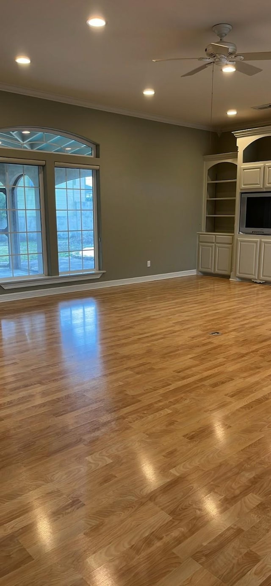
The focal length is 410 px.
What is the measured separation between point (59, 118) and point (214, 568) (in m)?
6.00

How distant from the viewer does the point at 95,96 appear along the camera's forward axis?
599cm

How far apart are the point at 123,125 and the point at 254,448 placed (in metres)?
6.00

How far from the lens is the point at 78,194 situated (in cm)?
668

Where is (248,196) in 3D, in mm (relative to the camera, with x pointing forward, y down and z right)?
(7332, -1713, 2009)

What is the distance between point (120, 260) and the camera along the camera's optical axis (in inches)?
285

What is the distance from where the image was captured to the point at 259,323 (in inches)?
186

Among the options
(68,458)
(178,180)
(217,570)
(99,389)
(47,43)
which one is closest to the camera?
(217,570)

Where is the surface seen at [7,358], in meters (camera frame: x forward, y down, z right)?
(3.65, 0.58, -1.13)

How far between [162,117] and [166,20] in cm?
390

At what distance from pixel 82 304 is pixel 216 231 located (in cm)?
424

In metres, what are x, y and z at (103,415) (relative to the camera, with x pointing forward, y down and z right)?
(2.60, 0.77, -0.20)

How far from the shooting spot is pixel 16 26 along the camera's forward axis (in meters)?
3.65

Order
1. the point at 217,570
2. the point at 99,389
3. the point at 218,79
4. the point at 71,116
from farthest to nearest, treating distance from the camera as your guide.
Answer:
the point at 71,116 > the point at 218,79 > the point at 99,389 > the point at 217,570

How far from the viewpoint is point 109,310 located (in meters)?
5.37

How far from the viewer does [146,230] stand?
756 centimetres

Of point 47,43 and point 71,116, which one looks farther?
point 71,116

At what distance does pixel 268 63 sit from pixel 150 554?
15.6 feet

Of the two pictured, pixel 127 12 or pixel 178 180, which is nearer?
pixel 127 12

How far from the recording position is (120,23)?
3.61 m

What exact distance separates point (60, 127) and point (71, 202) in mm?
1113

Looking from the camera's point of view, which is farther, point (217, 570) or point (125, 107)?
point (125, 107)

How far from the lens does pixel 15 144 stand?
579 centimetres
